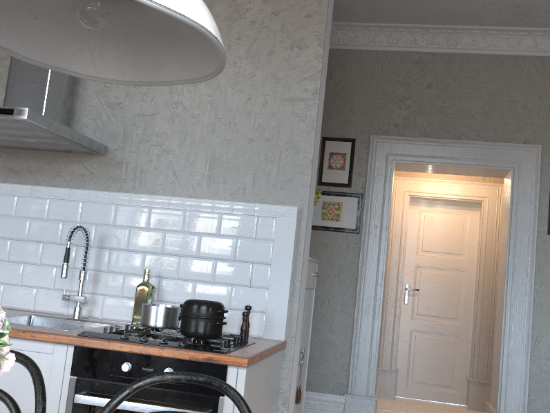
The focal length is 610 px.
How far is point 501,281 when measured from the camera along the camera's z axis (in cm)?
485

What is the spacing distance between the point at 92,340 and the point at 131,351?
0.16 m

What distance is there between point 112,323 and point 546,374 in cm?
330

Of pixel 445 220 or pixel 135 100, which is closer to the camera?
pixel 135 100

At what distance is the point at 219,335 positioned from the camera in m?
2.47

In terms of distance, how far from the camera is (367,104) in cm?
510

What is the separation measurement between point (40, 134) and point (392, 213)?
4.50m

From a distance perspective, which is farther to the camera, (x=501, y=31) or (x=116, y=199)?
(x=501, y=31)

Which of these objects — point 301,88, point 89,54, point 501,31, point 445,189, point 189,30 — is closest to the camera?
point 189,30

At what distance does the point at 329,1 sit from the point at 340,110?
196 cm

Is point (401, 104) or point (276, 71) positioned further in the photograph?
point (401, 104)

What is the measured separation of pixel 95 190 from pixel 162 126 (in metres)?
0.49

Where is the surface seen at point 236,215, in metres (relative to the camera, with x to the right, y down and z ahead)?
(-0.19, 0.05, 3.11)

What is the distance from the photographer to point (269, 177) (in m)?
3.14

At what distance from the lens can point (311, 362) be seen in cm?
491

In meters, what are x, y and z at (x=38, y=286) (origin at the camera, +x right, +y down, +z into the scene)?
(-1.24, 0.42, 3.27)

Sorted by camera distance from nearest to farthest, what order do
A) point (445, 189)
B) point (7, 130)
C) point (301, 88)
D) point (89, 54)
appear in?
point (89, 54)
point (7, 130)
point (301, 88)
point (445, 189)

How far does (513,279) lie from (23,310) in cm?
346

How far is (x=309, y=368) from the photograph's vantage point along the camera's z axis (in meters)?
4.91

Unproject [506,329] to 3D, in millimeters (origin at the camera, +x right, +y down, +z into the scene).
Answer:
(1779, 947, 4636)

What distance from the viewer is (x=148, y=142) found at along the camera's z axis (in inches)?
130

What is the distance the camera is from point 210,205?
10.3 feet

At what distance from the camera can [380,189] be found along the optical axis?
4971 millimetres
